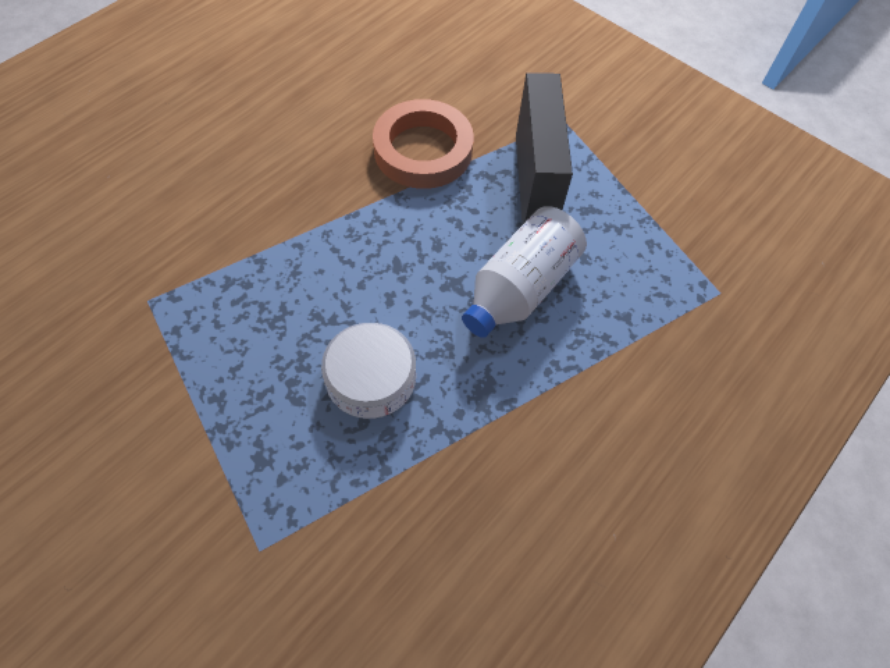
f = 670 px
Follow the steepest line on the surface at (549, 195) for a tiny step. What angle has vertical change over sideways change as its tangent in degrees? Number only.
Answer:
90
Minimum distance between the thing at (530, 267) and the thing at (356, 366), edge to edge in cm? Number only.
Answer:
6
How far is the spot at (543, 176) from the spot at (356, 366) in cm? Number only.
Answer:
25
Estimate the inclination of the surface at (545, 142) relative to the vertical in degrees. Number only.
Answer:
90
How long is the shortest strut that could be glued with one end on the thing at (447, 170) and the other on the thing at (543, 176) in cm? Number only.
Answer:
5
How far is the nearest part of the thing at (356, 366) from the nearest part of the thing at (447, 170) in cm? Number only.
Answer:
19
